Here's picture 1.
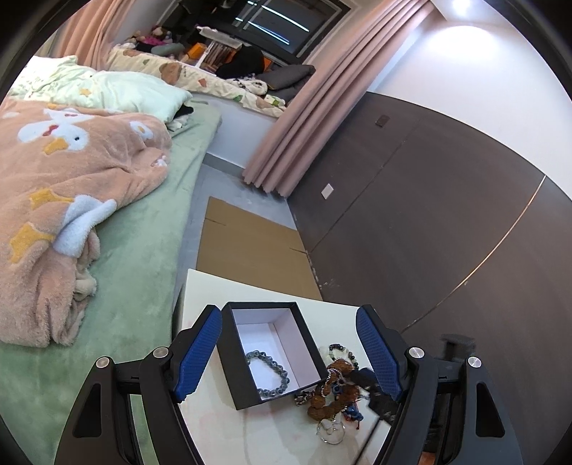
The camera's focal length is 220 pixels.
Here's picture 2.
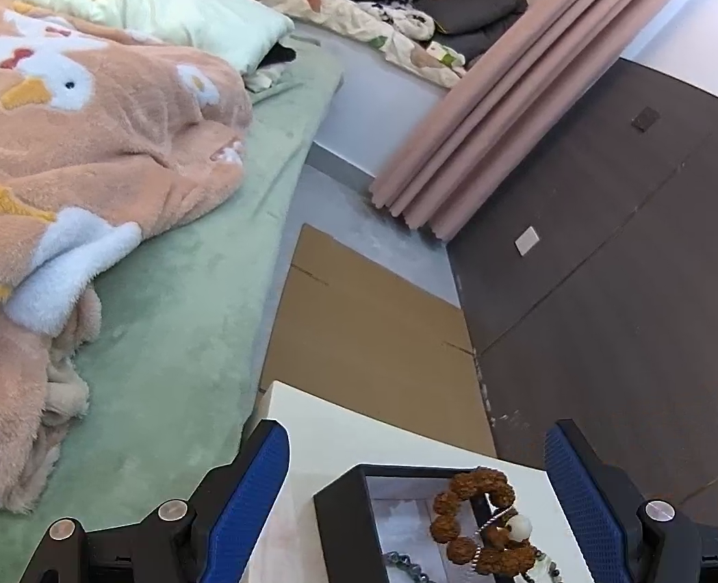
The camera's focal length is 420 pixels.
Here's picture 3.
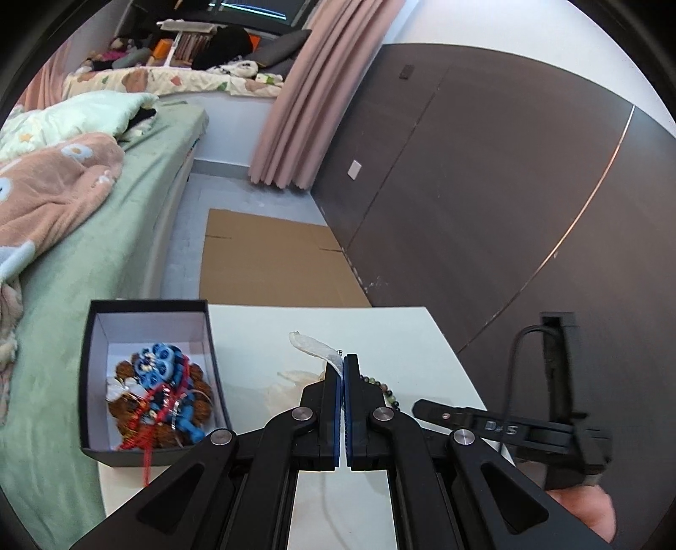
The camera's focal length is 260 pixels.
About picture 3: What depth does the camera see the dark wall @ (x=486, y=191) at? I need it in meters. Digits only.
0.638
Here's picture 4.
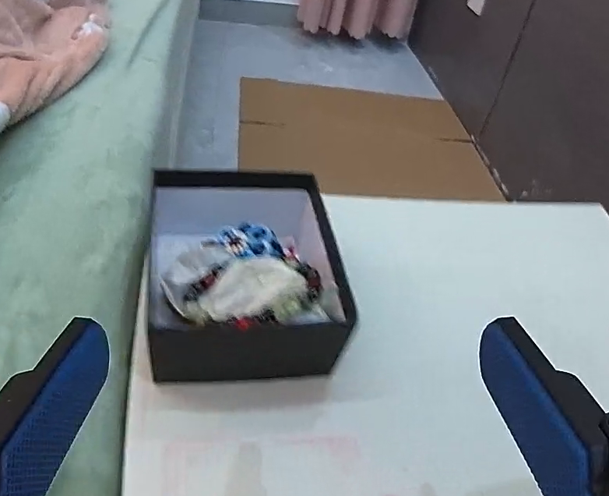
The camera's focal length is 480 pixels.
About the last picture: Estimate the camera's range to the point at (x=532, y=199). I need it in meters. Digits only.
1.048
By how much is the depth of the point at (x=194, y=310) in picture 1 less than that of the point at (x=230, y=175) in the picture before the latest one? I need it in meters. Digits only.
1.164
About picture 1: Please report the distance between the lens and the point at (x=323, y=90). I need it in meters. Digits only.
1.257
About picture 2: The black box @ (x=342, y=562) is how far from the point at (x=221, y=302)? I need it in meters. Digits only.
0.220
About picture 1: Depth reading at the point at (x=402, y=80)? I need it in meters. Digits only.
1.143
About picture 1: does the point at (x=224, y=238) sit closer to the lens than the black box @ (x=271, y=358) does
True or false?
false
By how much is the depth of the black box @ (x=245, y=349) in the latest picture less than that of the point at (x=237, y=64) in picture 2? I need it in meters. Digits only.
0.337
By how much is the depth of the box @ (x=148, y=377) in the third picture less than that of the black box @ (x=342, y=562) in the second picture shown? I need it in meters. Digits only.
0.064
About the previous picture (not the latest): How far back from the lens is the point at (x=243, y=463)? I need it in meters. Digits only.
0.060
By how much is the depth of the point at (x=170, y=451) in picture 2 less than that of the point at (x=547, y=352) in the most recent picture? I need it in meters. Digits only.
0.084
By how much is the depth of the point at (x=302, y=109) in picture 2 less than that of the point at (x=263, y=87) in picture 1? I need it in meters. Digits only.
0.676
